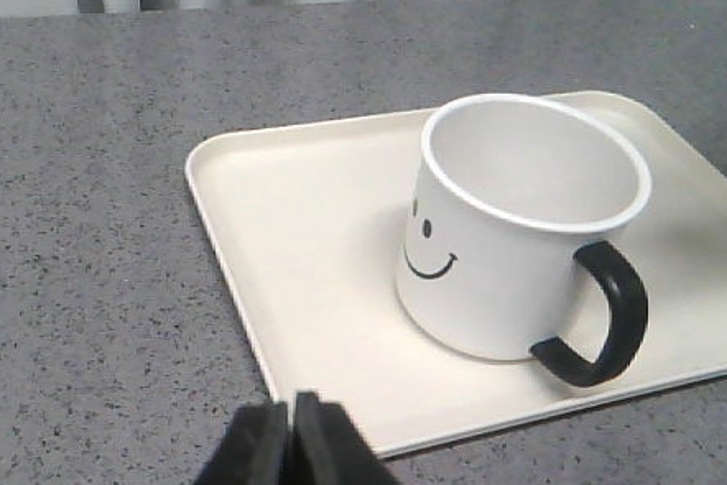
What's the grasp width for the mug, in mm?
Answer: 86mm
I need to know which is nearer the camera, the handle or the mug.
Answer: the handle
